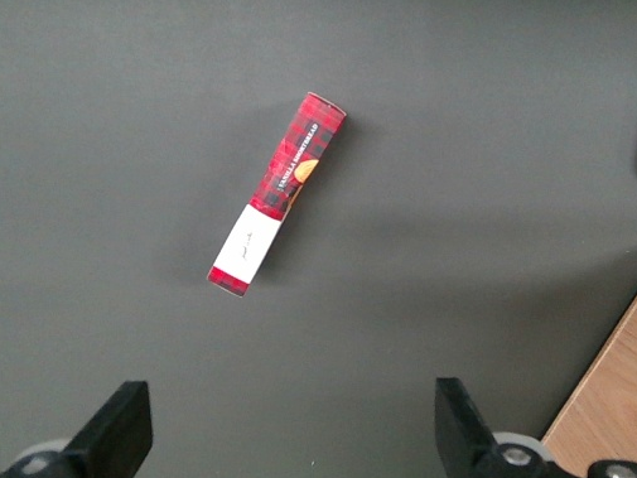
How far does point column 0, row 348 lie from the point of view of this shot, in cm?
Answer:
About 60.5 centimeters from the camera.
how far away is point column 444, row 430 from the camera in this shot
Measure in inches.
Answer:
Around 5.0 inches.
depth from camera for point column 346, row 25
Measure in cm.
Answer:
50.1 centimeters.
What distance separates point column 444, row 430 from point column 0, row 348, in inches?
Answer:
About 25.3 inches apart.
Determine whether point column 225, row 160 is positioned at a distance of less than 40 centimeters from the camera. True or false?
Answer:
False
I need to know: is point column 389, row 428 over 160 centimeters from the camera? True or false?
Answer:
False
